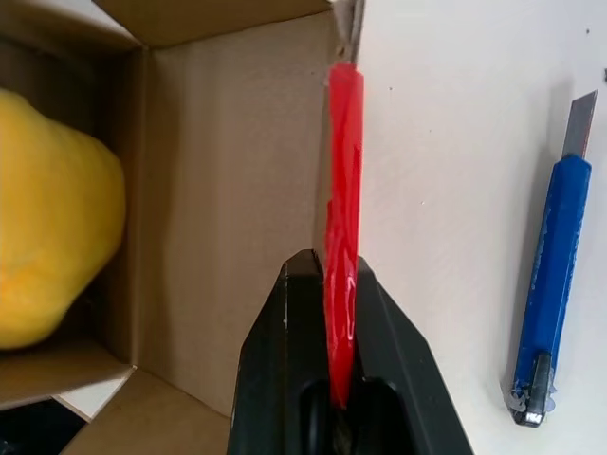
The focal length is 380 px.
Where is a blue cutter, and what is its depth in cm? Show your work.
Position in the image: (529, 403)
Edge pixels: (527, 426), (586, 94)
Size in the image = √((586 − 527)² + (426 − 94)²) = 337 px
Actual size ≈ 15.0 cm
Distance = focal length × actual size ÷ size in the image = 380 × 15.0 ÷ 337 = 16.9 cm
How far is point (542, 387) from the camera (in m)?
0.161
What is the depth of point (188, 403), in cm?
14.6
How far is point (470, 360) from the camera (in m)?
0.177
